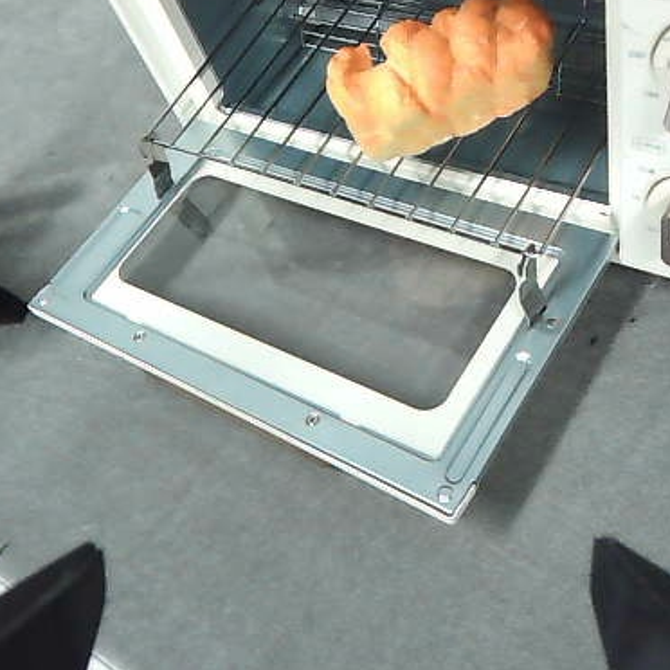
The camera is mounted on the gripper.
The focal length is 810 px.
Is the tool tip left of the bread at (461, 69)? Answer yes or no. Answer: yes
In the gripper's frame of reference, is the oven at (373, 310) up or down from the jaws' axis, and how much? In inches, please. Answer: You'd move 2.5 in down.
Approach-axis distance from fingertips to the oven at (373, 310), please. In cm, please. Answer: Estimated 34.0 cm.
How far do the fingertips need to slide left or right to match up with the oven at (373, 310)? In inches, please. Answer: Something like 0.6 in to the right.
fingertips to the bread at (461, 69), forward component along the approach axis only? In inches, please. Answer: 11.5 in along the approach axis.
